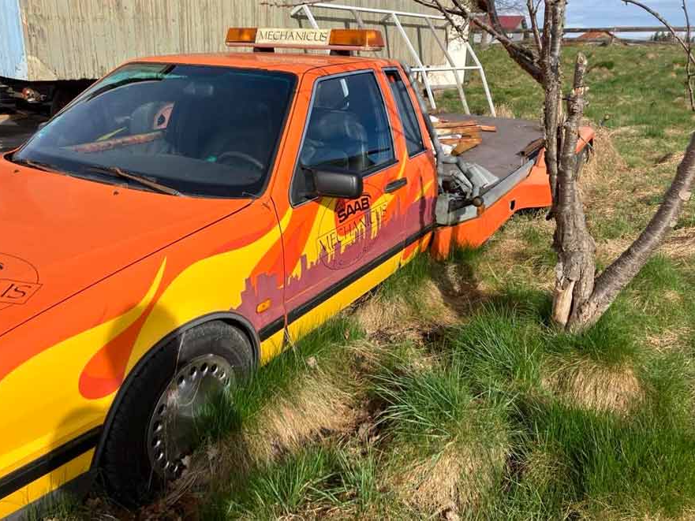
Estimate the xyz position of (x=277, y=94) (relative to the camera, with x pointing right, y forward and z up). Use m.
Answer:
(-0.35, 3.16, 0.84)

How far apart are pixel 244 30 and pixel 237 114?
1.64 metres

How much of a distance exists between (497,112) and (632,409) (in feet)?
33.2

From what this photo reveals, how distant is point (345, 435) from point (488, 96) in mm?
9699

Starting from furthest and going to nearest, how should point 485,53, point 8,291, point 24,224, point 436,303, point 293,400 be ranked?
point 485,53 > point 436,303 > point 293,400 > point 24,224 > point 8,291

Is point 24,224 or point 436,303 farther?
point 436,303

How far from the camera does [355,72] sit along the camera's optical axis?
12.0 feet

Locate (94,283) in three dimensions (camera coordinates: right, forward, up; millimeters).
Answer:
(-850, 2100, -77)

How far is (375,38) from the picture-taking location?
13.2 ft

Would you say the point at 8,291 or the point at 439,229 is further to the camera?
the point at 439,229

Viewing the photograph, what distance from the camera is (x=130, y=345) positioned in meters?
2.14

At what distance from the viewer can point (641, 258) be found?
320cm

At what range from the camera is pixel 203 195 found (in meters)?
2.77

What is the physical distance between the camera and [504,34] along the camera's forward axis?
3.04 meters

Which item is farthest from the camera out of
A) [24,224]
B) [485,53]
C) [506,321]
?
[485,53]

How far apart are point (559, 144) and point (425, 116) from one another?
1.32 m

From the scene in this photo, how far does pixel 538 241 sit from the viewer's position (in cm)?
525

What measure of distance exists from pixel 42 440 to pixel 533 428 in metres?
1.95

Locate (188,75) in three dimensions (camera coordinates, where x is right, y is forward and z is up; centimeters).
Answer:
(-86, 338, 100)

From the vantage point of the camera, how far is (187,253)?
2.37 meters

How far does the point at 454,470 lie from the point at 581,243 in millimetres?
1403

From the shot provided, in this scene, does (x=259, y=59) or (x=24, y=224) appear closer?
(x=24, y=224)

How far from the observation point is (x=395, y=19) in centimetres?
1145
